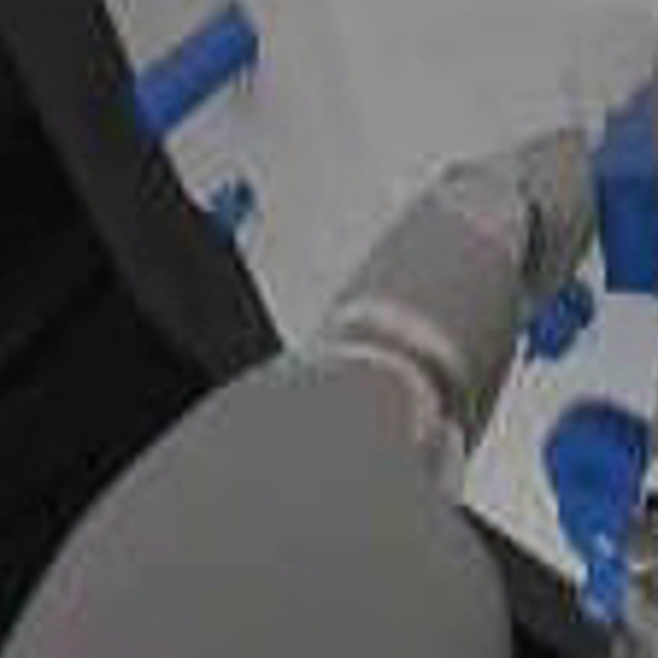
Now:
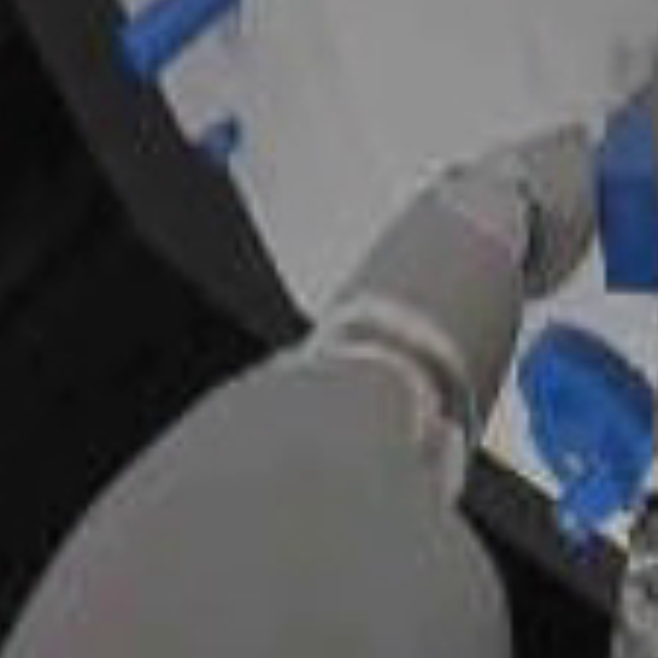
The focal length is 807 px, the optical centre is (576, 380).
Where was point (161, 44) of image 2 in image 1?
[169, 103]
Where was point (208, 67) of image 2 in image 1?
[218, 128]
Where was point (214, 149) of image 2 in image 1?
[222, 216]
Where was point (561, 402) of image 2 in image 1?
[585, 478]
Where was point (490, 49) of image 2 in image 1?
[528, 106]
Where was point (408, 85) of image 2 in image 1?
[434, 146]
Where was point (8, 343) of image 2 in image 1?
[3, 413]
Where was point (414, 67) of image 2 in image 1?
[442, 127]
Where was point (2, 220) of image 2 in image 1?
out of view
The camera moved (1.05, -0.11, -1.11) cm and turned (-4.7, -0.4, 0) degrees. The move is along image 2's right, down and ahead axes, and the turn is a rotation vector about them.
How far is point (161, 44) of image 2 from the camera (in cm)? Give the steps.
Same point in image 1: (169, 103)
Lens distortion: too large to triangulate
Estimated depth ≈ 20.2 cm
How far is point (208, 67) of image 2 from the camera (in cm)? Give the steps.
Same point in image 1: (218, 128)
Lens distortion: too large to triangulate
Estimated depth ≈ 26.8 cm
